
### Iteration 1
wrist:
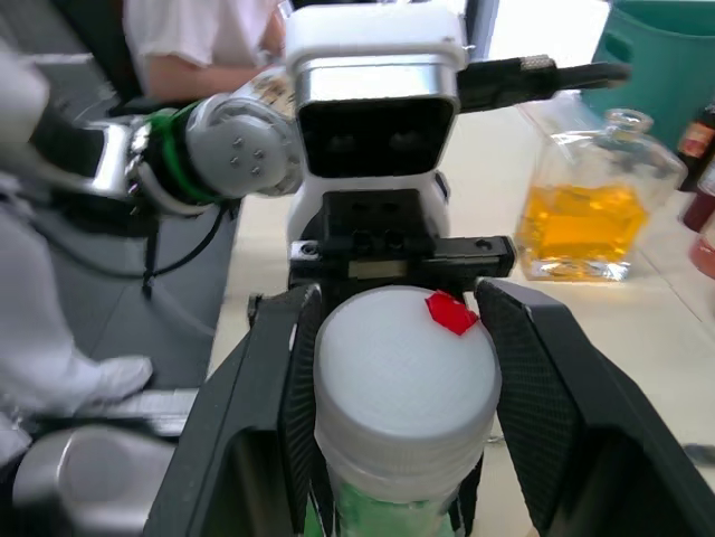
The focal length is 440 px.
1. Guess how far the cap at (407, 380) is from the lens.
Roughly 8.1 centimetres.

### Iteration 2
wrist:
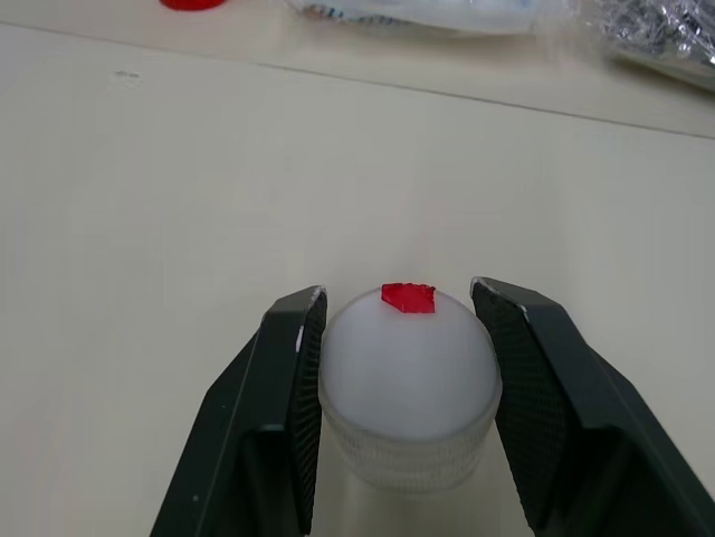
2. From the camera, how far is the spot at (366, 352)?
Roughly 8.1 centimetres.
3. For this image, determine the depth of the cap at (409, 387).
Roughly 7.6 centimetres.

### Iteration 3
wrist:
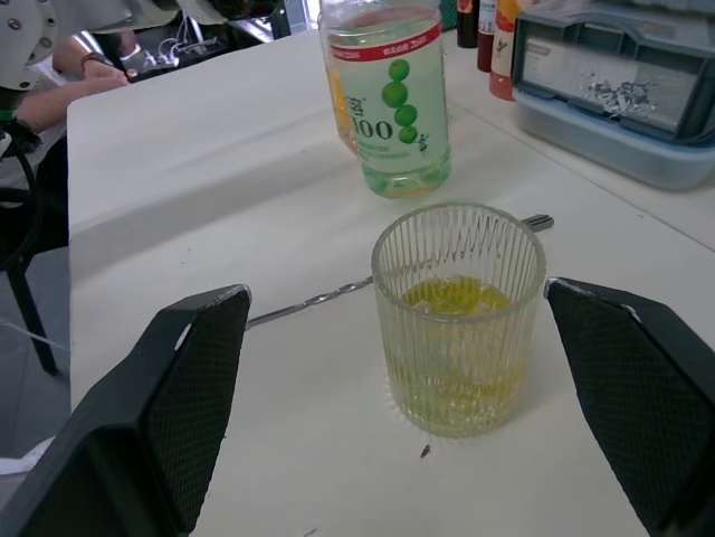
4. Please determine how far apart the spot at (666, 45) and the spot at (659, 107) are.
Roughly 4.1 centimetres.
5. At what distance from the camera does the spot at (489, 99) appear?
Roughly 45.8 centimetres.
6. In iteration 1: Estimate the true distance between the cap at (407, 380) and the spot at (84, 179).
Roughly 25.0 centimetres.
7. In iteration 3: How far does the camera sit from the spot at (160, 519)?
Roughly 6.4 centimetres.

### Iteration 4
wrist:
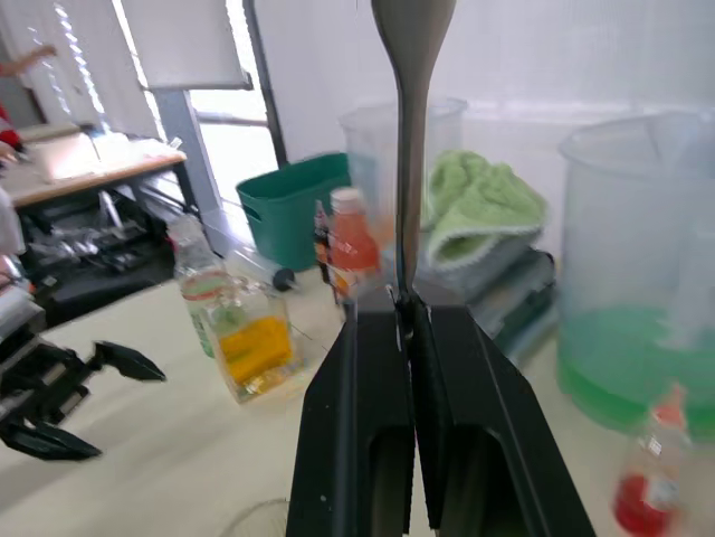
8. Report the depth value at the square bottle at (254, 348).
Roughly 50.1 centimetres.
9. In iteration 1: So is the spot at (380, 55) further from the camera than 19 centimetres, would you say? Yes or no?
No.
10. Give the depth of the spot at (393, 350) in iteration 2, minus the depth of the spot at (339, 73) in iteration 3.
-21.8 centimetres.
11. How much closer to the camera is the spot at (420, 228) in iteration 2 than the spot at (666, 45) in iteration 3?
14.1 centimetres.
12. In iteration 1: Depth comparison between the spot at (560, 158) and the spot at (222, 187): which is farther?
The spot at (560, 158).
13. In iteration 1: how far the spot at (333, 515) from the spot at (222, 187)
Roughly 17.6 centimetres.
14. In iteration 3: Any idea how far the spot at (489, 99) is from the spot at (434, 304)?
Roughly 32.8 centimetres.
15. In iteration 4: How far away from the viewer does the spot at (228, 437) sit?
Roughly 47.8 centimetres.
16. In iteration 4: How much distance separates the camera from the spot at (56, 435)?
Roughly 32.6 centimetres.
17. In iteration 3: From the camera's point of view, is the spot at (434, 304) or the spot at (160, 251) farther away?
The spot at (160, 251).
